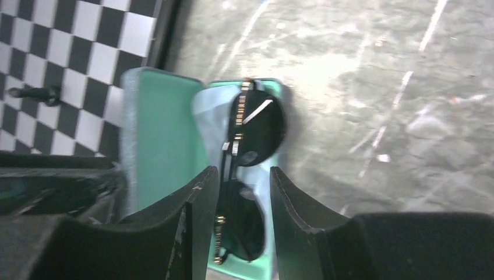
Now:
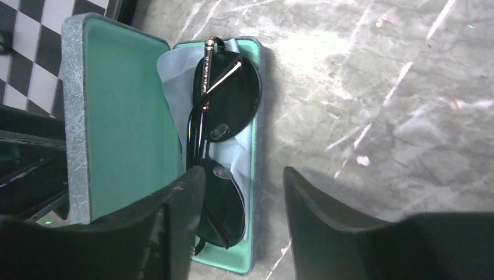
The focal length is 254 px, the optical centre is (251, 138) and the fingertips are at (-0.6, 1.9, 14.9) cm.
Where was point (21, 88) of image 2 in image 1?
[69, 132]
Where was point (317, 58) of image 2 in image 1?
[331, 77]
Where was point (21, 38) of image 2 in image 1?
[69, 90]
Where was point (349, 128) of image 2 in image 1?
[367, 132]
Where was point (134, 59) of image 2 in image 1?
[174, 97]
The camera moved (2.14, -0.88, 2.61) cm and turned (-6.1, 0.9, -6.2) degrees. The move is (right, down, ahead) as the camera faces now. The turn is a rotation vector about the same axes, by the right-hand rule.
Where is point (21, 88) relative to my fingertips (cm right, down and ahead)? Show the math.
Same point in image 1: (69, 132)
Lens distortion: small
Corrected for the turn = (69, 132) rotated by (6.1, -0.9, 6.2) degrees = (64, 84)
Parallax in x = 64 − 21 = 43 px
Pixels from centre = 64 − 251 = -187 px
Depth = (focal length × move right − pixels from centre × move ahead) ÷ parallax = (254 × 2.14 − (-187) × 2.61) ÷ 43 = (543.56 − (-488.07)) ÷ 43 = 1031.63 ÷ 43 = 24.0 cm
Right of the camera ≈ -22.0 cm
Down from the camera ≈ -4.8 cm
Offset = (right, down, depth) − fingertips = (-22.0, -4.8, 24.0) − (-0.6, 1.9, 14.9) = (-21.4, -6.7, 9.1) cm
Between the fingers? no
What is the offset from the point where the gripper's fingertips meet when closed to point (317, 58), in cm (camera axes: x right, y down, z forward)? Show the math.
Same point in image 1: (331, 77)
Lens distortion: small
Corrected for the turn = (331, 77) rotated by (6.1, -0.9, 6.2) degrees = (337, 57)
Parallax in x = 337 − 317 = 20 px
Pixels from centre = 337 − 251 = 86 px
Depth = (focal length × move right − pixels from centre × move ahead) ÷ parallax = (254 × 2.14 − 86 × 2.61) ÷ 20 = (543.56 − 224.46) ÷ 20 = 319.1 ÷ 20 = 16.0 cm
Right of the camera = (x − centre x) × depth ÷ focal length = (317 − 251) × 16.0 ÷ 254 = 4.2 cm
Down from the camera = (y − centre y) × depth ÷ focal length = (58 − 138) × 16.0 ÷ 254 = -5.0 cm
Offset = (right, down, depth) − fingertips = (4.2, -5.0, 16.0) − (-0.6, 1.9, 14.9) = (4.8, -6.9, 1.1) cm
Between the fingers? no
